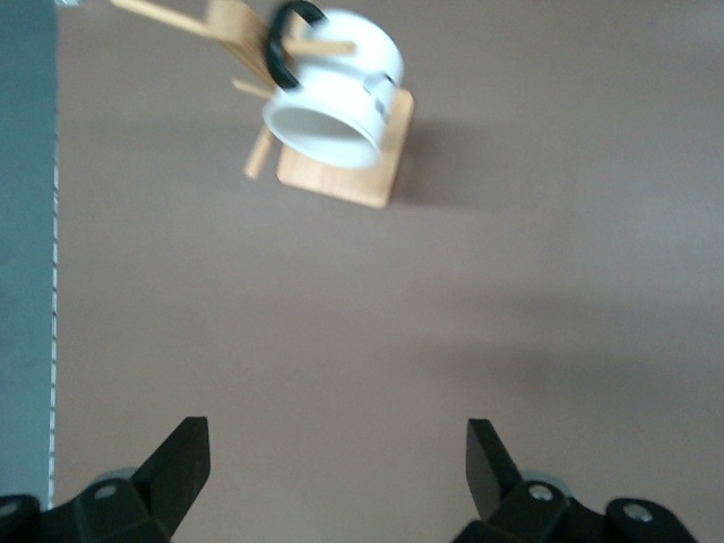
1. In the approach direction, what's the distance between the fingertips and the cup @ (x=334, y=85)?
6.5 in
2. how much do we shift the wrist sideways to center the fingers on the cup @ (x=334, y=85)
0.5 in to the left
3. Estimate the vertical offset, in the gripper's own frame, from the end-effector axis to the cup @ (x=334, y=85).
7.3 in up
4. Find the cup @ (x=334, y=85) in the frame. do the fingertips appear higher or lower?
lower
